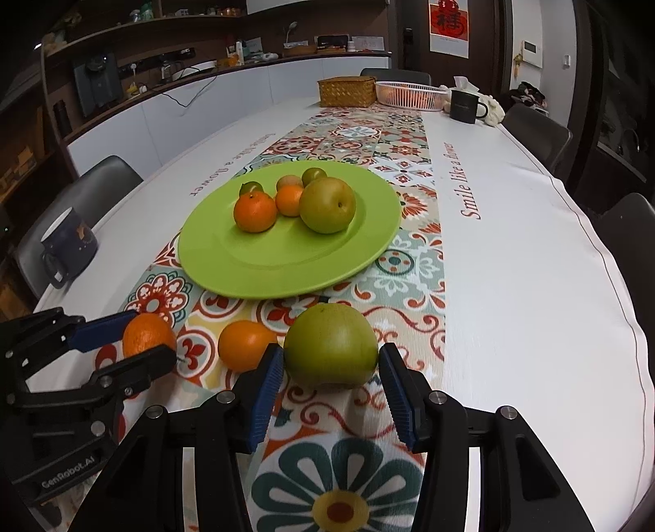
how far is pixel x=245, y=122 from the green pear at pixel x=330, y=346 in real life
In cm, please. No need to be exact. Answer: 78 cm
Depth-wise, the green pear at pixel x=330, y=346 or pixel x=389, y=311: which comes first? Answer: the green pear at pixel x=330, y=346
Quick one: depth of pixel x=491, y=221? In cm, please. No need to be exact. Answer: 23 cm
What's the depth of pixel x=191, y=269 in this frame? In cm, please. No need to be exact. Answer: 18 cm
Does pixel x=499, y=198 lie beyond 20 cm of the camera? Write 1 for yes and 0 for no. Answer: 1
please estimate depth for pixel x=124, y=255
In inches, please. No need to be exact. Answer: 10 in
